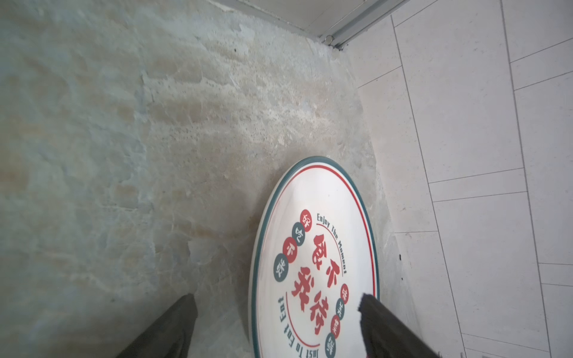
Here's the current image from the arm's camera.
<question>Quick one: depth of the flat plate @ (x=323, y=199)? Tell me briefly.</question>
<answer>In this image, the depth of the flat plate @ (x=323, y=199) is roughly 195 millimetres.</answer>
<question>Quick one: depth of point (x=405, y=27)? Tell me briefly.</question>
<answer>In this image, the depth of point (x=405, y=27) is roughly 341 millimetres.</answer>
<question>Quick one: depth of point (x=447, y=37)? Tell me briefly.</question>
<answer>In this image, the depth of point (x=447, y=37) is roughly 317 millimetres.</answer>
